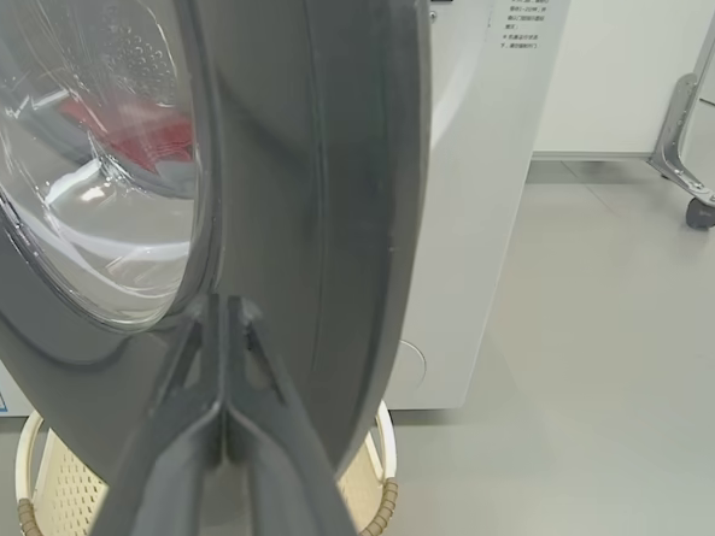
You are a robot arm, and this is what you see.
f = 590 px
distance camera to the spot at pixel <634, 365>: 840 millimeters
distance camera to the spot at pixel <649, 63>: 1150 millimeters
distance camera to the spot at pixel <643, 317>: 935 millimeters
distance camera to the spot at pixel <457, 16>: 462 millimeters
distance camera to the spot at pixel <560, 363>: 826 millimeters
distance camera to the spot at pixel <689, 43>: 1139 millimeters
